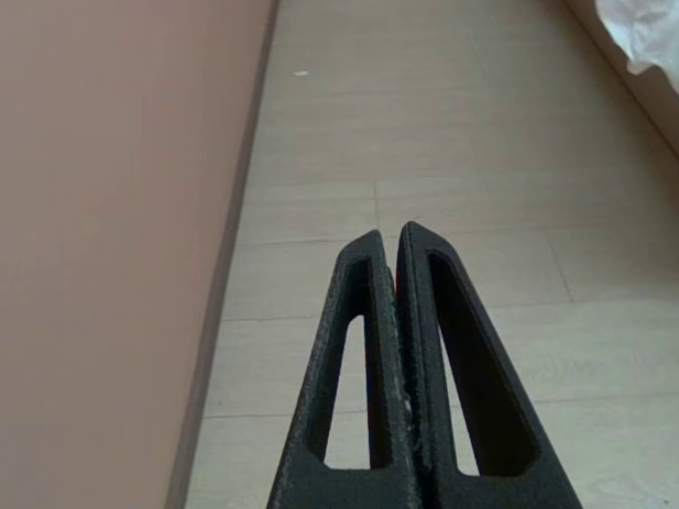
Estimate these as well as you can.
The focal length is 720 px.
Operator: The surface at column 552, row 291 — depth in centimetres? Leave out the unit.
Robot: 114.3
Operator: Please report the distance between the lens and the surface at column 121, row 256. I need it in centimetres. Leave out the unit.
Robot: 76.1
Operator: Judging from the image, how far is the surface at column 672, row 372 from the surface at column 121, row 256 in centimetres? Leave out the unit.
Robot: 76.1
